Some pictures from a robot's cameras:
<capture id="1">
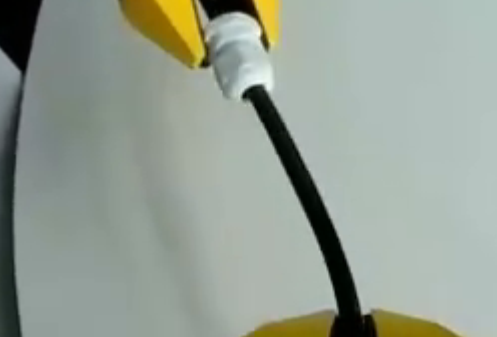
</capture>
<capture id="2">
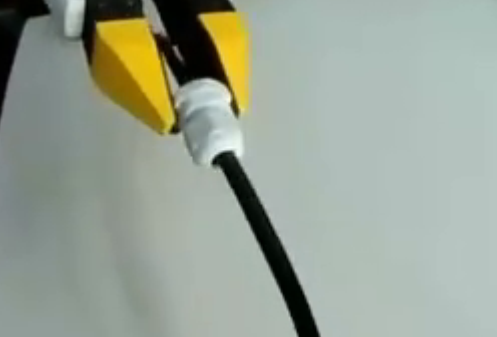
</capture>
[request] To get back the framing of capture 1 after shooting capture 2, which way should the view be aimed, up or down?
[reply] Down.
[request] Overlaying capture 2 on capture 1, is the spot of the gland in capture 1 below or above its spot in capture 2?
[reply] Above.
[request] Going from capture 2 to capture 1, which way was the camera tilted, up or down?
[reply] Down.
